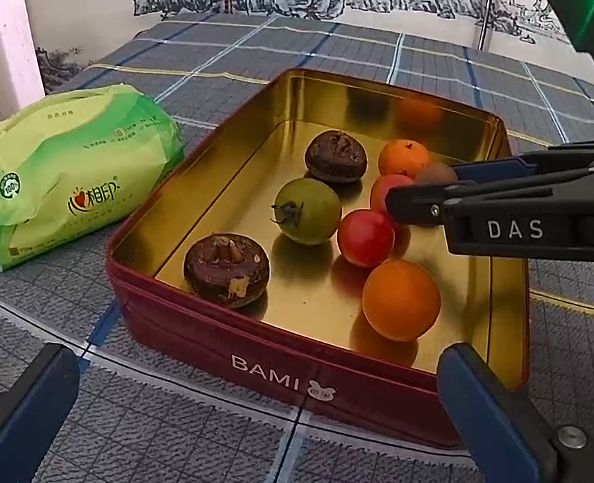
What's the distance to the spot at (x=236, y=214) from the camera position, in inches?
I'd say 10.3 in.

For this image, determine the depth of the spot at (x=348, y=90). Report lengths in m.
Roughly 0.316 m from the viewpoint.

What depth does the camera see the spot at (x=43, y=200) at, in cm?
Depth: 20.1 cm.

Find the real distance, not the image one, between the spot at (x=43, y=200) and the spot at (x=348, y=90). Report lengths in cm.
About 23.2 cm.

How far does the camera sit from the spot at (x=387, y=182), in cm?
24.7 cm or so.

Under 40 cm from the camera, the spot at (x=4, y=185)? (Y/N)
Y

